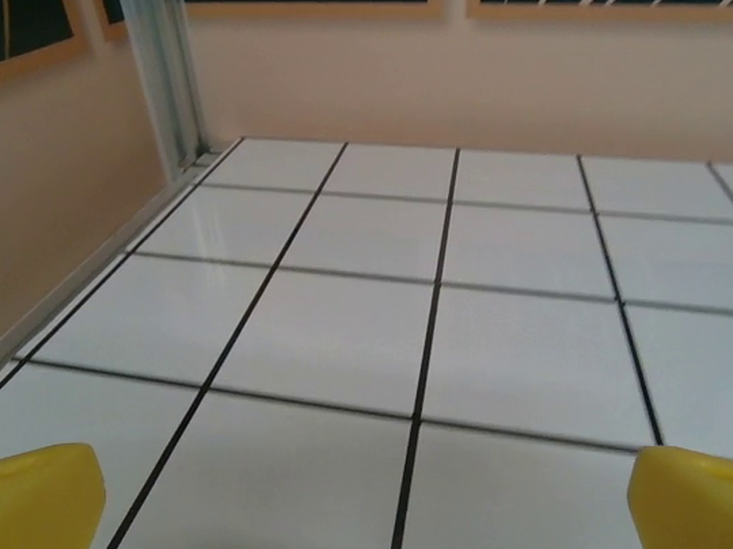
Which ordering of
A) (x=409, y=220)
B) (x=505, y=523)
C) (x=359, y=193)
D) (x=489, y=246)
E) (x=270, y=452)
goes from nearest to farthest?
(x=505, y=523) → (x=270, y=452) → (x=489, y=246) → (x=409, y=220) → (x=359, y=193)

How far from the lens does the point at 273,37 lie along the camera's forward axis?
0.469 meters

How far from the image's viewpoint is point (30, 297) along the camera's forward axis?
1.198ft

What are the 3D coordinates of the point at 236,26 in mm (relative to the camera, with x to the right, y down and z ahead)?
(-114, -219, 469)

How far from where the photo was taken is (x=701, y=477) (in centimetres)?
7.8

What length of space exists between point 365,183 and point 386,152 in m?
0.063

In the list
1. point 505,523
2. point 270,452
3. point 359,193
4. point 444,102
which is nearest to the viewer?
point 505,523

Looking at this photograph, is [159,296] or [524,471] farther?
[159,296]

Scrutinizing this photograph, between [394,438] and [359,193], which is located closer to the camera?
[394,438]

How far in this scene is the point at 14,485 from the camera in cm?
7.4

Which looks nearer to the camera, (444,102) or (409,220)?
(409,220)

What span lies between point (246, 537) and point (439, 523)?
0.229 feet

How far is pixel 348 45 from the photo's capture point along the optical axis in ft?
1.512

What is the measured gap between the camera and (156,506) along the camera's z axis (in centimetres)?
20.2

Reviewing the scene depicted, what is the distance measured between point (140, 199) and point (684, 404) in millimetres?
437

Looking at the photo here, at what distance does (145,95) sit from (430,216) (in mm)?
281

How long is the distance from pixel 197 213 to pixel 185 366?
15.9 centimetres

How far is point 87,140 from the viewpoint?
40.7 cm

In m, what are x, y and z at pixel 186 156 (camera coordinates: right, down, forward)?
(-0.174, -0.114, 0.515)

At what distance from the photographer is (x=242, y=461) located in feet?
0.714

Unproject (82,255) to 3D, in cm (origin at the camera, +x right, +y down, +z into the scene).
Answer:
(-22.1, -1.5, 41.1)

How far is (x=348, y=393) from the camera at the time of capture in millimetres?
246
